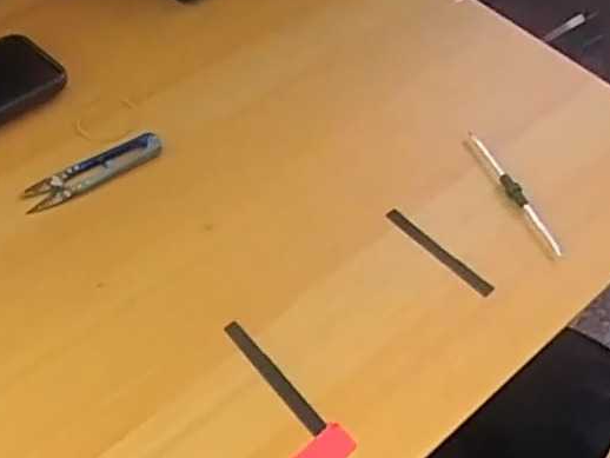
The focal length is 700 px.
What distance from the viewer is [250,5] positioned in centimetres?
59.9

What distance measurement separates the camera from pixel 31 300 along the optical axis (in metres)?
0.414

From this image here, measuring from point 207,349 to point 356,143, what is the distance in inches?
8.01

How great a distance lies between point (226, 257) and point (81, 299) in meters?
0.096

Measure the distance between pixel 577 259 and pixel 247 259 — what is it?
21.7 centimetres

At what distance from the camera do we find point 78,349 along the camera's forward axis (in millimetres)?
396

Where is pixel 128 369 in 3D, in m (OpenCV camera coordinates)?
(-0.102, 0.081, 0.394)

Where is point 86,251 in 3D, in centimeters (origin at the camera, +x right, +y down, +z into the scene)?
(-14.0, 1.4, 43.7)

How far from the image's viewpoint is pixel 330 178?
501mm

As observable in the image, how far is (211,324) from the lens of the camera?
419 mm

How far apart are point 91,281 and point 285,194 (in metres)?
0.147

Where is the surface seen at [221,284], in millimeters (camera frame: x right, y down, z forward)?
(-53, 35, 438)

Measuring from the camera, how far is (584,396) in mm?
452

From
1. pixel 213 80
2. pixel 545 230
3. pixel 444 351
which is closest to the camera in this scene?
pixel 444 351

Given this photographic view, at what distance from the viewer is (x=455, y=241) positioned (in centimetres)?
47.1

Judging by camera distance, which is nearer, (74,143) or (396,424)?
(396,424)

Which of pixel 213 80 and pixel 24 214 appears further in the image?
pixel 213 80

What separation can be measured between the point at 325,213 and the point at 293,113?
104 mm

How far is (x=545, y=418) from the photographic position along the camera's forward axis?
0.447m

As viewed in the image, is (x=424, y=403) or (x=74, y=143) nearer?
(x=424, y=403)

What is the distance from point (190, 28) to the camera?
57.5cm

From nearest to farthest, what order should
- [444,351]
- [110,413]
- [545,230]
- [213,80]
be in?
[110,413]
[444,351]
[545,230]
[213,80]

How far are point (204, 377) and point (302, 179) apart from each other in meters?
0.167
